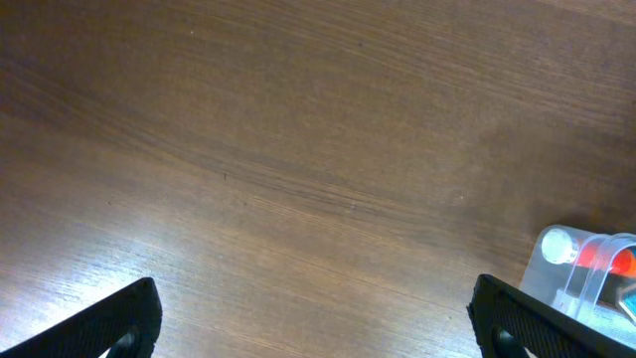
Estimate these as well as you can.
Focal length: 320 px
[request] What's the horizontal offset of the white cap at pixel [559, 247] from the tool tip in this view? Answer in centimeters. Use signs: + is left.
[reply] -23.5
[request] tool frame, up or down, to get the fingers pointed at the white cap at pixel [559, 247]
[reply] down
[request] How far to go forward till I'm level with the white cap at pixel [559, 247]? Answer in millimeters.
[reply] 181
